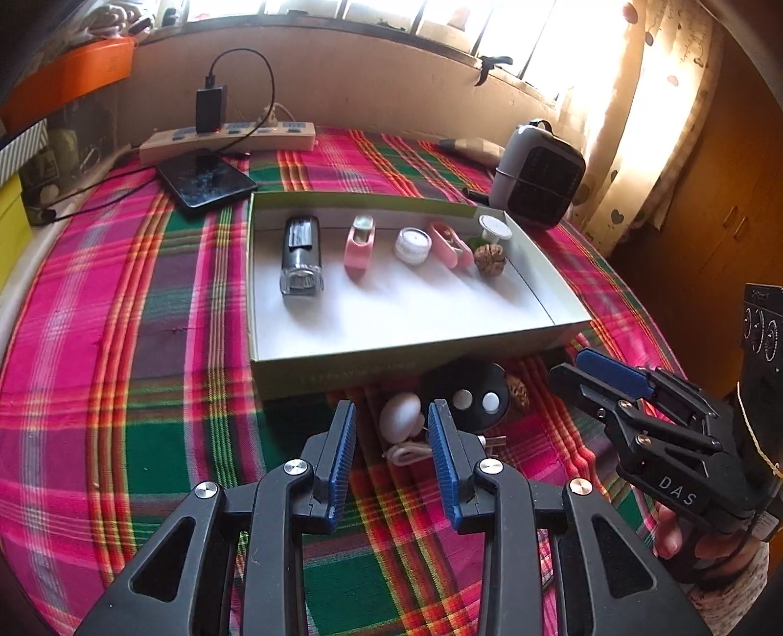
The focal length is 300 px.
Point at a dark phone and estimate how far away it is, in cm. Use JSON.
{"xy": [206, 179], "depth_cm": 23.2}
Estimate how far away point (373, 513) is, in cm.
12.0
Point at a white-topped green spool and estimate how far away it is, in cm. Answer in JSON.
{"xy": [495, 228], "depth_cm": 25.0}
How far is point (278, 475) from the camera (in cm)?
7.3
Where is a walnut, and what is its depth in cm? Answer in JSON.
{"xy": [489, 259], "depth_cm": 23.4}
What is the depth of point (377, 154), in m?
0.392
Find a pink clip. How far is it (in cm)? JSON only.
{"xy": [359, 244], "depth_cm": 19.7}
